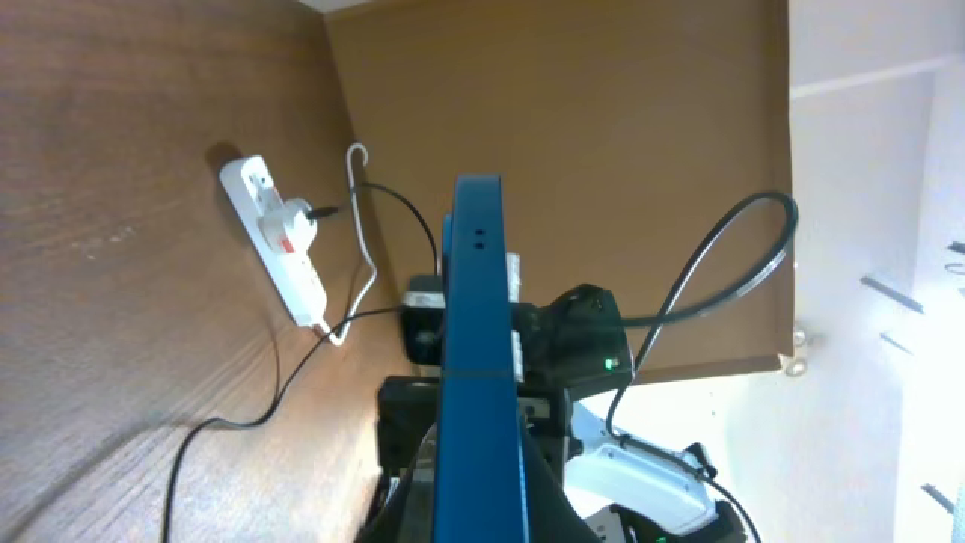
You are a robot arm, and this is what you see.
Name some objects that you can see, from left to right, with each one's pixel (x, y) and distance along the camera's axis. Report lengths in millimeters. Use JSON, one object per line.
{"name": "white power strip", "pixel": [252, 192], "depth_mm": 507}
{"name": "white plug adapter", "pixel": [287, 230], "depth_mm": 512}
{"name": "brown cardboard panel", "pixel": [617, 133], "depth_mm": 898}

